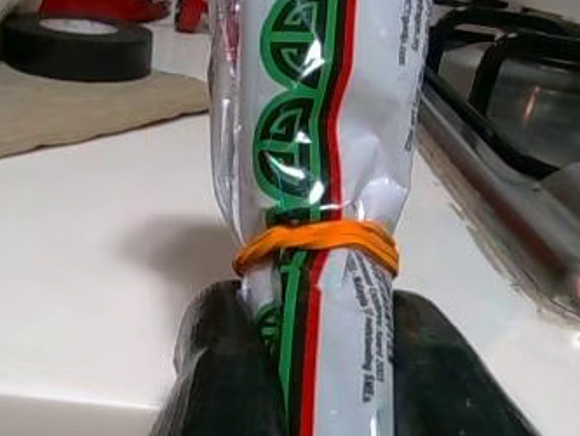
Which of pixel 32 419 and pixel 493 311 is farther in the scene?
pixel 493 311

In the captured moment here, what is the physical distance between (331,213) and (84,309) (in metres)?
0.081

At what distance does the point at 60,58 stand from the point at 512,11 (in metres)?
0.331

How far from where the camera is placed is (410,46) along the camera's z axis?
97mm

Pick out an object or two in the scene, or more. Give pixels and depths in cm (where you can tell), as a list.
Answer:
- plastic packet (317, 114): 9.1 cm
- orange rubber band (314, 245)

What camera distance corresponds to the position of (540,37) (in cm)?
32.7

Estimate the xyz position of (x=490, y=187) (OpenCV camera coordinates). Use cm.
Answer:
(6.6, -1.0, 23.6)

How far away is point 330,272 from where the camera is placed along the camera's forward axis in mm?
79

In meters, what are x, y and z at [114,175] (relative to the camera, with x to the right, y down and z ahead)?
(-0.056, -0.013, 0.220)

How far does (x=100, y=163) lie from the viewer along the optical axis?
228mm

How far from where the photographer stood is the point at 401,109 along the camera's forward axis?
0.309 ft

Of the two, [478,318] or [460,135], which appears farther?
[460,135]

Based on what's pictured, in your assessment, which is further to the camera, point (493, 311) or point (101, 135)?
point (101, 135)

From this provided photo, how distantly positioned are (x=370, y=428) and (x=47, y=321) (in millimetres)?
94

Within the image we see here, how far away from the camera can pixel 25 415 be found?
12.1 centimetres

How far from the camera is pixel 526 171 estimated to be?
252mm

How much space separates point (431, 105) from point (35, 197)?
196 mm

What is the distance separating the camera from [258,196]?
0.091 meters
